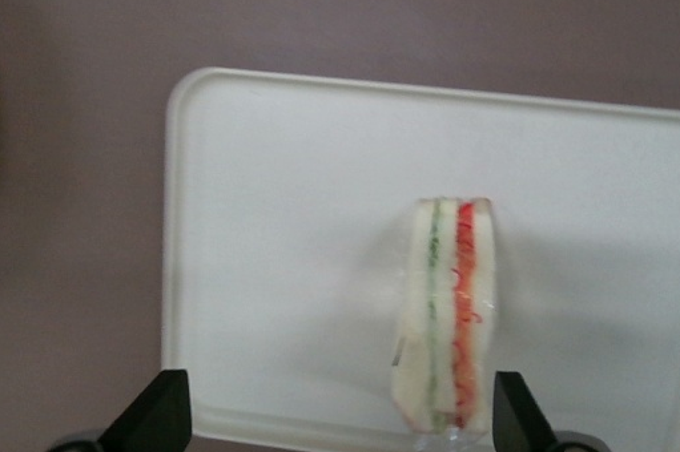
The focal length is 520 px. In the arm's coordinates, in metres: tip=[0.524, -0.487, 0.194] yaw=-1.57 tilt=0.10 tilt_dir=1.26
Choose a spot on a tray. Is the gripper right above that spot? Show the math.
Tray: at (289, 193)
Where the gripper would land: (391, 250)
Gap right in the image ≈ -0.069 m
Gap up in the image ≈ 0.040 m
Image right, in the arm's axes = (cos(yaw), sin(yaw)) = (cos(-1.57), sin(-1.57)) = (0.001, -1.000)
Image up, in the arm's axes = (-sin(yaw), cos(yaw)) = (1.000, 0.001)
Move = gap right × image right + gap up × image up = -0.069 × (0.001, -1.000) + 0.040 × (1.000, 0.001) = (0.040, 0.069) m
New position = tip + move = (0.524, -0.487) + (0.040, 0.069) = (0.564, -0.418) m
Length of the move = √(0.040² + 0.069²) = 0.080 m
Lined up (within 0.02 m)? 0.080 ≥ 0.02, so no
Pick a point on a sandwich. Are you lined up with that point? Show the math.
Sandwich: at (447, 313)
Where the gripper would land: (391, 250)
Gap right in the image ≈ 0.037 m
Gap up in the image ≈ -0.023 m
Image right, in the arm's axes = (cos(yaw), sin(yaw)) = (cos(-1.57), sin(-1.57)) = (0.001, -1.000)
Image up, in the arm's axes = (-sin(yaw), cos(yaw)) = (1.000, 0.001)
Move = gap right × image right + gap up × image up = 0.037 × (0.001, -1.000) + (-0.023) × (1.000, 0.001) = (-0.023, -0.037) m
New position = tip + move = (0.524, -0.487) + (-0.023, -0.037) = (0.501, -0.524) m
Length of the move = √((-0.023)² + (-0.037)²) = 0.044 m
Lined up (within 0.02 m)? 0.044 ≥ 0.02, so no
